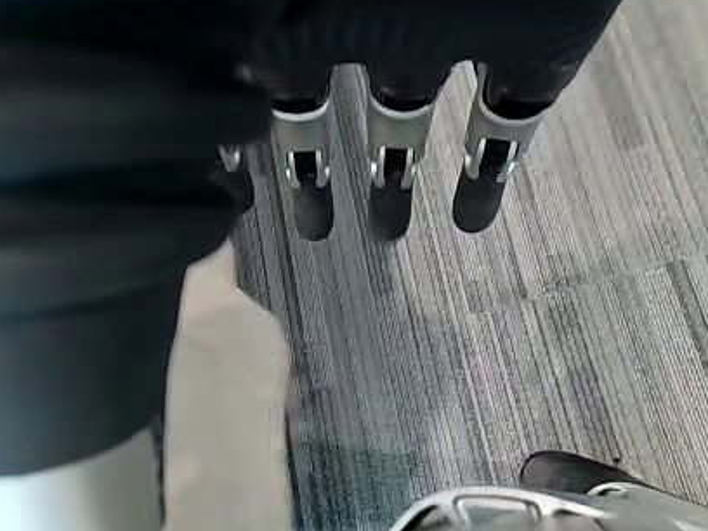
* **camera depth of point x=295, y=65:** 74 mm.
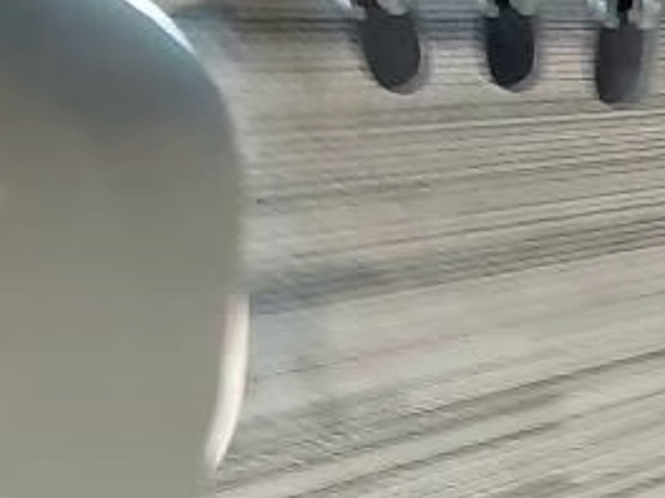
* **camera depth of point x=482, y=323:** 637 mm.
